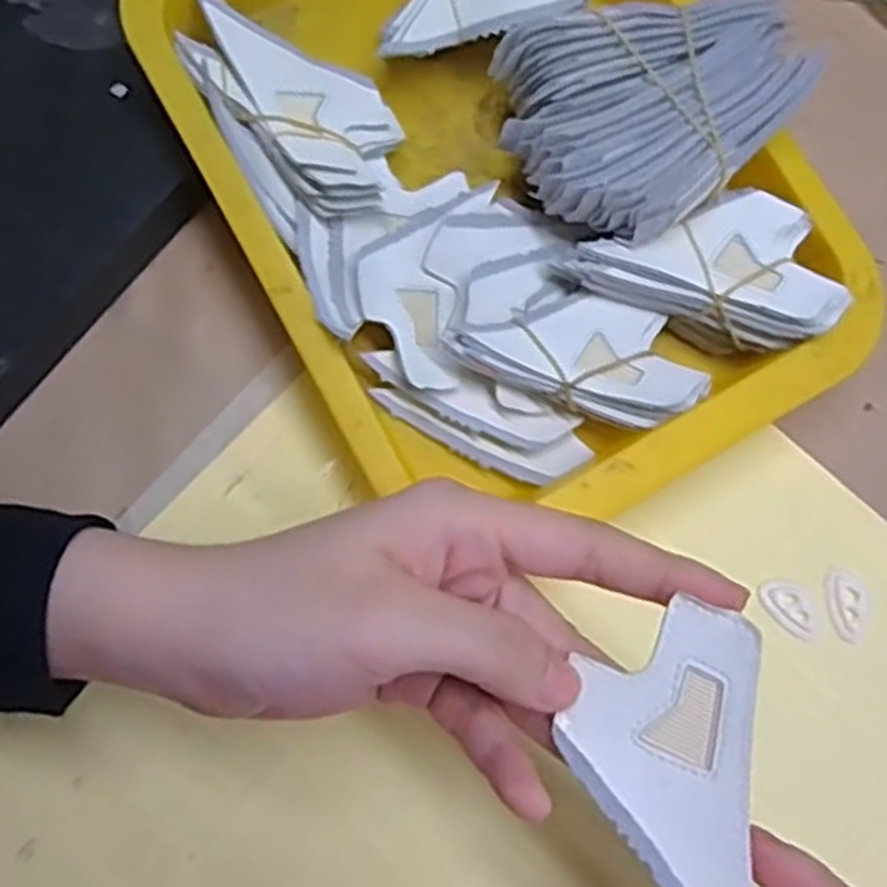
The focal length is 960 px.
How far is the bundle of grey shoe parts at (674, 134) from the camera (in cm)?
33.8
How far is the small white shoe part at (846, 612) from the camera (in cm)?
34.8
